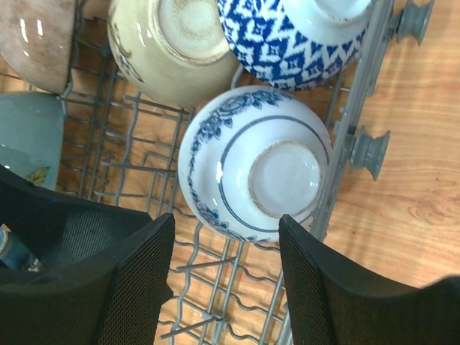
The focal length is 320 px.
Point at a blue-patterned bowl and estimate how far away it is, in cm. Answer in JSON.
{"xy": [296, 37], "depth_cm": 19.2}
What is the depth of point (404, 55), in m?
0.24
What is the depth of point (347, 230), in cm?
26.3
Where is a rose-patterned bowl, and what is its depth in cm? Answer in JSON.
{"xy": [256, 148], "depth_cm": 18.8}
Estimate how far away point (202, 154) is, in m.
0.20
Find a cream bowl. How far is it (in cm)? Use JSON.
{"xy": [176, 60], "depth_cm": 21.5}
